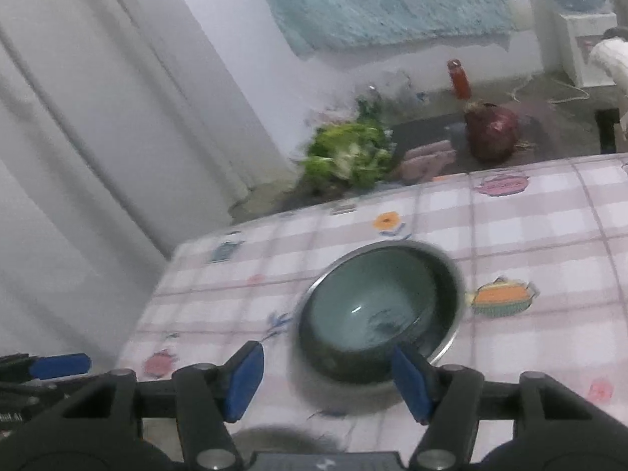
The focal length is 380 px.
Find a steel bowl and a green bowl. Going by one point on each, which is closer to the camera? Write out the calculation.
Steel bowl: at (451, 276), depth ≈ 31.8 cm
Green bowl: at (360, 307), depth ≈ 39.0 cm
Depths: 31.8 < 39.0
Closer: steel bowl
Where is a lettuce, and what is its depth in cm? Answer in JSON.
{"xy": [351, 149], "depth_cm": 66.4}
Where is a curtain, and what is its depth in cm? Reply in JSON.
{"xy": [44, 132], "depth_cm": 100.6}
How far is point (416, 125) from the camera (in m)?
0.76
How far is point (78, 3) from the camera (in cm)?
106.9
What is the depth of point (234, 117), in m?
1.73
